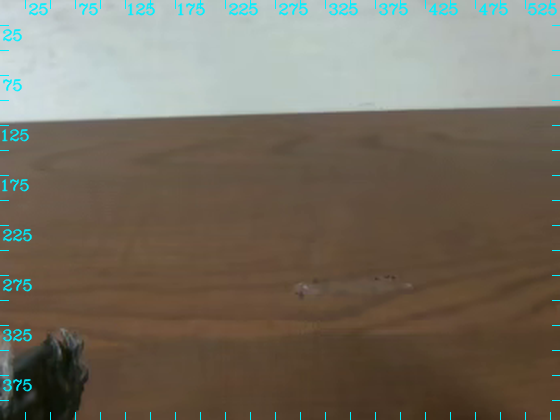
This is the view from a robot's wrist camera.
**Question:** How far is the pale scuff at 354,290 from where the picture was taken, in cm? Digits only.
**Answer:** 36.0

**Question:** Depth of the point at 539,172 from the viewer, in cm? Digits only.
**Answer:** 48.8

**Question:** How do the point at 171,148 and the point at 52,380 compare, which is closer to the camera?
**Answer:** point at 52,380

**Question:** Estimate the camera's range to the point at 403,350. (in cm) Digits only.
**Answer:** 31.4

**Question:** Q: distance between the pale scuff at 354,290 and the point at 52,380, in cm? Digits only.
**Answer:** 28.4

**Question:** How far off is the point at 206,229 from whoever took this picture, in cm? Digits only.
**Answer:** 42.8

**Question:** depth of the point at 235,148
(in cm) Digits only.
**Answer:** 54.8

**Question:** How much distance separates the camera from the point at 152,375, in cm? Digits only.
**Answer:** 30.7

